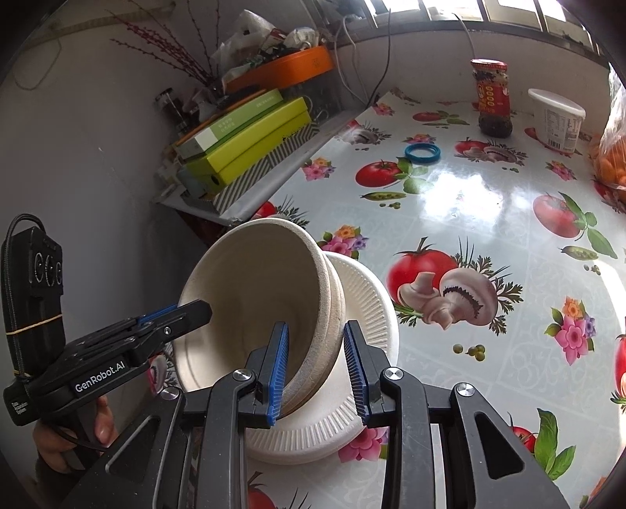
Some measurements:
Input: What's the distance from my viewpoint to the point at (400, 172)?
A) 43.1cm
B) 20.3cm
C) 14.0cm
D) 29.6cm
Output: D
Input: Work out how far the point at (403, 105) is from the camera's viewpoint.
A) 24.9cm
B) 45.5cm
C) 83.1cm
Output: B
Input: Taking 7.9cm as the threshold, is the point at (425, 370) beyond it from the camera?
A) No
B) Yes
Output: B
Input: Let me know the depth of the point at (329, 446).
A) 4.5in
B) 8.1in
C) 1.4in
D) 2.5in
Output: A
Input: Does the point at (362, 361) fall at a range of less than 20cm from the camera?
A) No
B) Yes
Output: B
